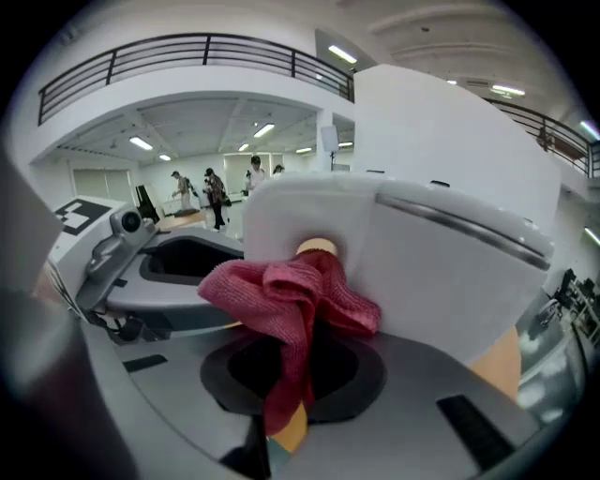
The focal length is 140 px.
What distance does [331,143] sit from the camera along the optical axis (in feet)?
6.329

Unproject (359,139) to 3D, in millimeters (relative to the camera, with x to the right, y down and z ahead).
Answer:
(1418, -2446, 2599)

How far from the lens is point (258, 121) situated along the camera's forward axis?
2985 millimetres

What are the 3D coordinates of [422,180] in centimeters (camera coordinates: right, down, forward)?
(223.3, -119.2, 189.9)

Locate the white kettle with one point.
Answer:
(450, 198)

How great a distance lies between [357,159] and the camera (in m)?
2.850

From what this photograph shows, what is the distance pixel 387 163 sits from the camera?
7.631 ft

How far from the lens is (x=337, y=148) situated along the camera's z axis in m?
1.918

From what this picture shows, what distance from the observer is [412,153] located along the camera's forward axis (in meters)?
1.872

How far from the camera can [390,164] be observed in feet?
7.498

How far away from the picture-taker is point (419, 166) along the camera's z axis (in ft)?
6.094
